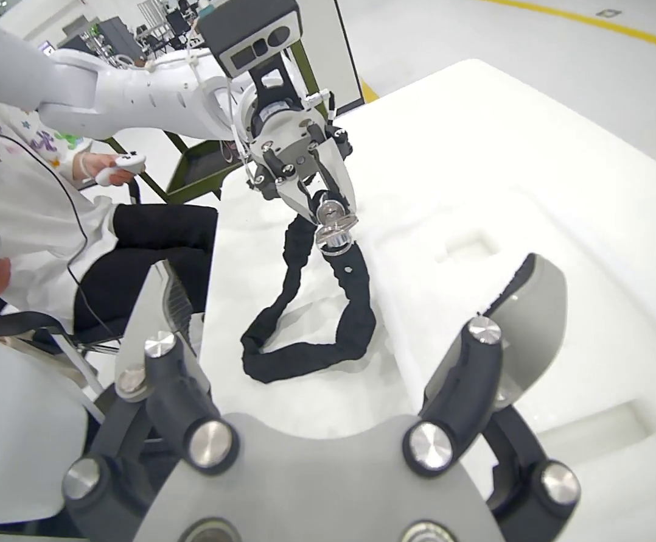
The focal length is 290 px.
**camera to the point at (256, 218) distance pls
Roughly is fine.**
526 millimeters

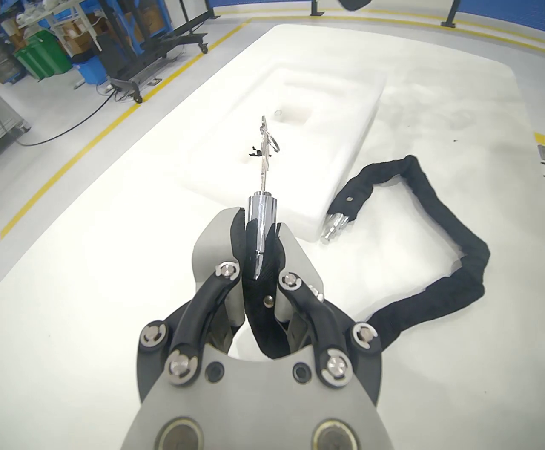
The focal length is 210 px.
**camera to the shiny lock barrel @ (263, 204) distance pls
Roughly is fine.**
127 millimeters

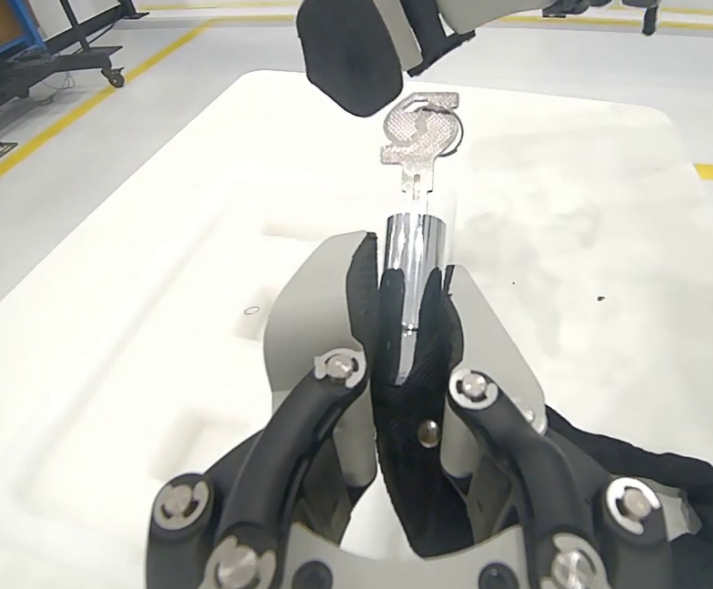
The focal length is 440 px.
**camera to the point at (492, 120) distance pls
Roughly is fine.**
512 millimeters

